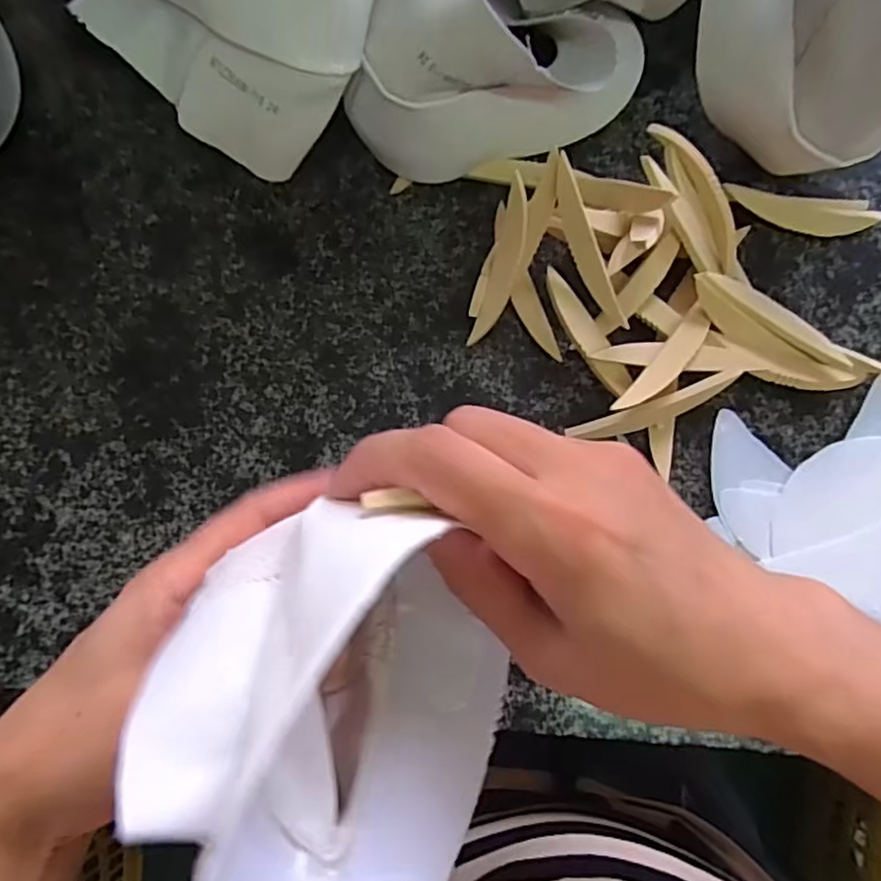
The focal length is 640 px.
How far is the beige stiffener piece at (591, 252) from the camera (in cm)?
29.0
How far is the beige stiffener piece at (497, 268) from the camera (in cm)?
30.2
